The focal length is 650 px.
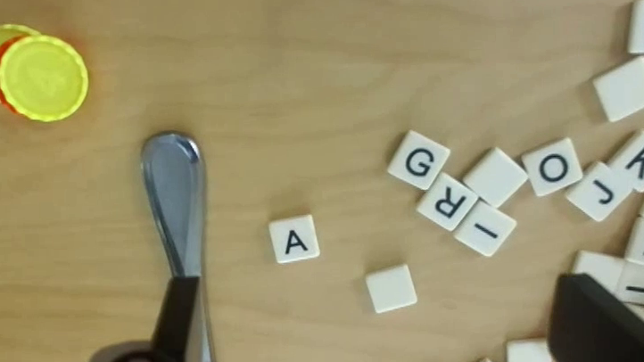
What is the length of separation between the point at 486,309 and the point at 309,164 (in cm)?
10.1

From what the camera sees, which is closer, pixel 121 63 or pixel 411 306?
pixel 121 63

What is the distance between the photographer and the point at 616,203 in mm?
270

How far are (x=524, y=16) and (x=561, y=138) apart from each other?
0.049m

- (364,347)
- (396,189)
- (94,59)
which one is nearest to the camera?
(94,59)

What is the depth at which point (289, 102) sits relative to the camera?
0.257 meters

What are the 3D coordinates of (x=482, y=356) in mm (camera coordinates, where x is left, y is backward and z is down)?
(-71, -296, 78)

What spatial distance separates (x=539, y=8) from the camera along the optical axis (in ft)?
0.819

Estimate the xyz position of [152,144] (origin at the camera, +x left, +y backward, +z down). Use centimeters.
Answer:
(6.8, -25.6, -1.4)

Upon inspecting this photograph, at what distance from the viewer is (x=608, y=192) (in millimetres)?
268

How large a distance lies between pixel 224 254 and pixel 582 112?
0.499ft

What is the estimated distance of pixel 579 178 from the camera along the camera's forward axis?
266mm

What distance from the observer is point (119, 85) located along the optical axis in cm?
25.3

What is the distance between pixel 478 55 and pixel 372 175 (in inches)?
2.36

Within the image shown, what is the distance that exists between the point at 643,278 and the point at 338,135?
0.139m

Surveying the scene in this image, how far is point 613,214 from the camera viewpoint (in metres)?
0.276

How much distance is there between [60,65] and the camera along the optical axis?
0.779 ft

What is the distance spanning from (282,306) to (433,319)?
0.067 metres

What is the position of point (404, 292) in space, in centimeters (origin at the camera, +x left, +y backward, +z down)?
(-3.5, -28.2, 4.8)

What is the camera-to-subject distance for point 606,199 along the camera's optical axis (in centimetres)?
26.9

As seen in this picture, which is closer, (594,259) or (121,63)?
(121,63)

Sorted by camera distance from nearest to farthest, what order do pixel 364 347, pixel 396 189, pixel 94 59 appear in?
pixel 94 59 → pixel 396 189 → pixel 364 347
